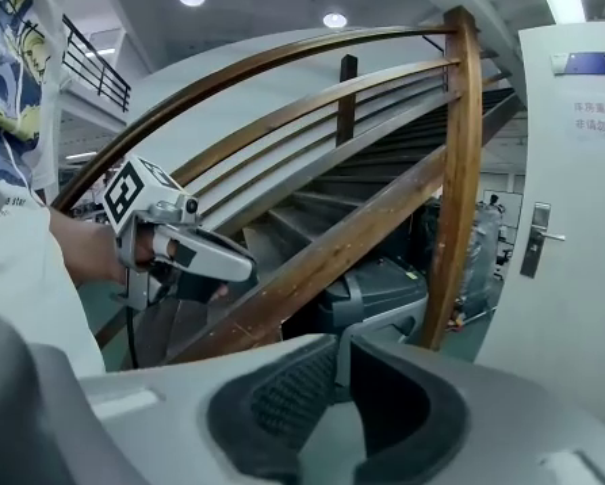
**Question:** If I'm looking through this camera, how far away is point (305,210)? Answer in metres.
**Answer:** Roughly 1.509 m.

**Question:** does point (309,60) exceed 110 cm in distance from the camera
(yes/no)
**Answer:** Yes

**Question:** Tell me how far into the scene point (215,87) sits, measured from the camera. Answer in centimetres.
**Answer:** I'd say 42.7 cm.

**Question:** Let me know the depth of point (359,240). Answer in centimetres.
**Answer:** Looks like 82.8 cm.

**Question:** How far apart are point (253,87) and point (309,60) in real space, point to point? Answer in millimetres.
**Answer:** Best guess: 687 mm.

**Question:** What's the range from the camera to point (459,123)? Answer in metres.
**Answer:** 0.760 m, roughly.

